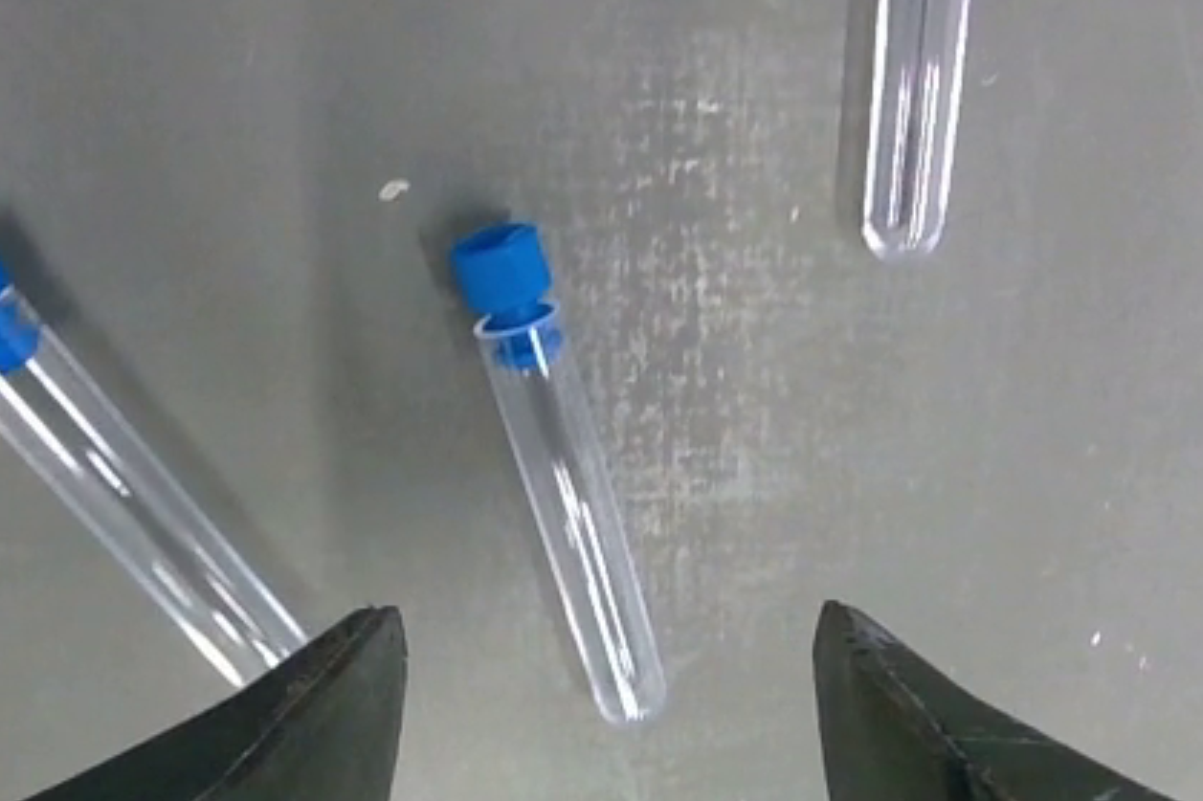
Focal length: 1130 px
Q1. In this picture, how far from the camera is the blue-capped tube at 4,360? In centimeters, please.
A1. about 14.2 cm

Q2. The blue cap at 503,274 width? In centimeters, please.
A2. about 1.3 cm

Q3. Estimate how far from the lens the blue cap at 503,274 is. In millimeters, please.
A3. about 156 mm

